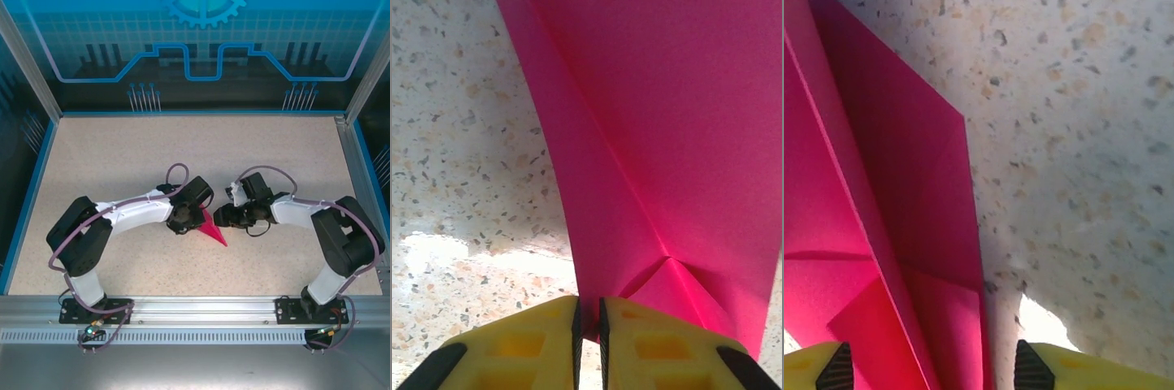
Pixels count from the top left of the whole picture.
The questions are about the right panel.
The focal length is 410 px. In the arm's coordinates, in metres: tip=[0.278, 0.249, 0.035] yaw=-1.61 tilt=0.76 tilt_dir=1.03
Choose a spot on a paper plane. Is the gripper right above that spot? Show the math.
Paper plane: at (801, 194)
Spot straight below the gripper: (998, 324)
Error right in the image ~ -0.062 m
Error up in the image ~ 0.035 m
Image right, in the arm's axes = (cos(yaw), sin(yaw)) = (cos(-1.61), sin(-1.61)) = (-0.039, -0.999)
Image up, in the arm's axes = (-sin(yaw), cos(yaw)) = (0.999, -0.039)
Move = error right * image right + error up * image up = -0.062 * (-0.039, -0.999) + 0.035 * (0.999, -0.039) = (0.037, 0.061) m
Goal = tip + move = (0.278, 0.249) + (0.037, 0.061) = (0.315, 0.310) m
Length of the move = sqrt(0.037**2 + 0.061**2) = 0.071 m
Lined up (within 0.02 m)? 0.071 >= 0.02, so no
